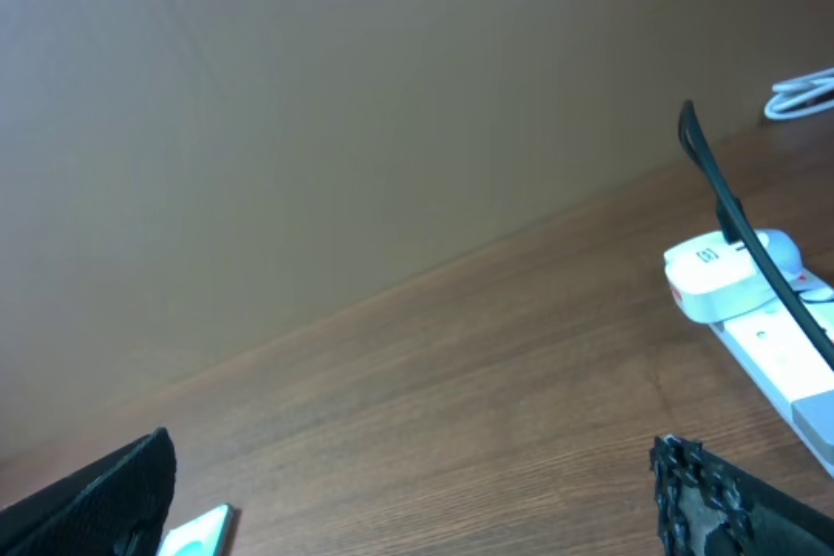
How close are the fingertips to the phone, distance-wise? 390 mm away.
